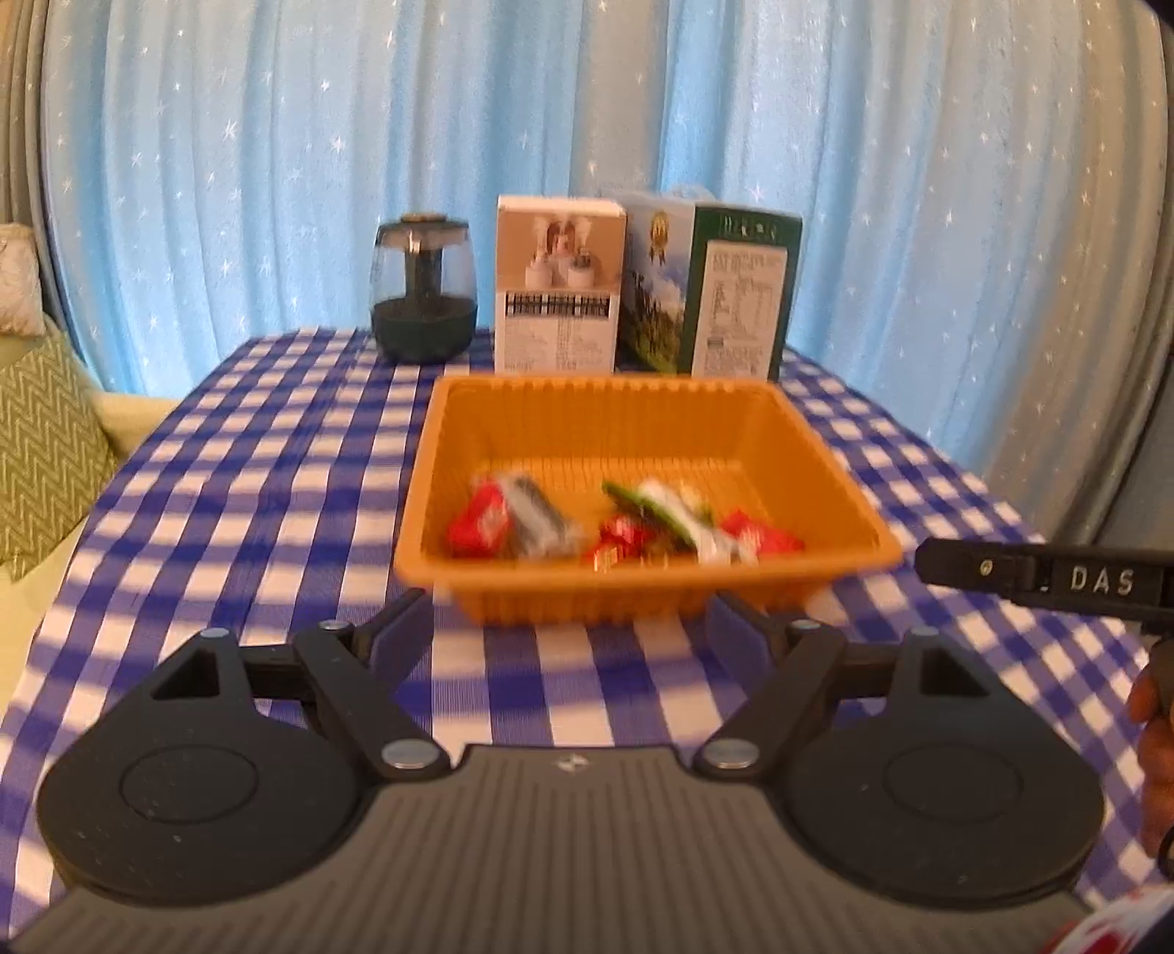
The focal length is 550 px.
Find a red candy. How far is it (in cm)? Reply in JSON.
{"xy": [478, 534], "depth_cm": 27.9}
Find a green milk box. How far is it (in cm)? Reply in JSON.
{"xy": [706, 296], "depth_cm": 50.0}
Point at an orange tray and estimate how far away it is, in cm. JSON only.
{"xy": [731, 439], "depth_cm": 44.0}
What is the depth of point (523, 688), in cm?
26.0
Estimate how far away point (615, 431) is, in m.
0.43
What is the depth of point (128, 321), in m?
0.92
